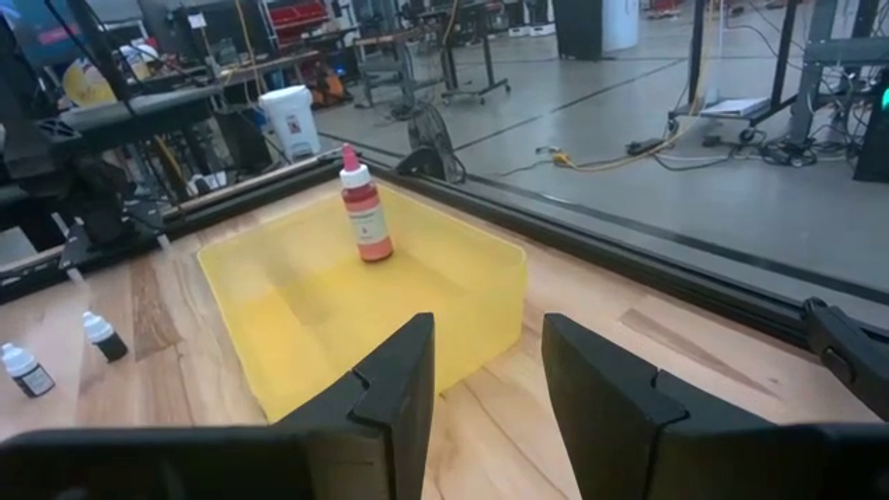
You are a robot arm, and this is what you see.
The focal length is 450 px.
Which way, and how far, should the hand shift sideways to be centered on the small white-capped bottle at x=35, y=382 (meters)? 0.352 m left
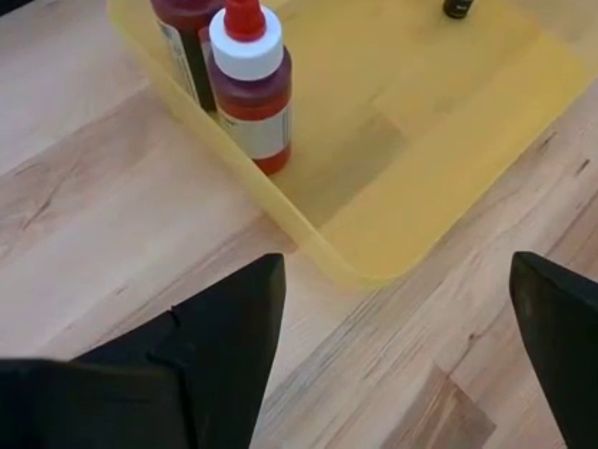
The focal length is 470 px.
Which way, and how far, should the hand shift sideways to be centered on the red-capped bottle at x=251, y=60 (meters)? 0.049 m left
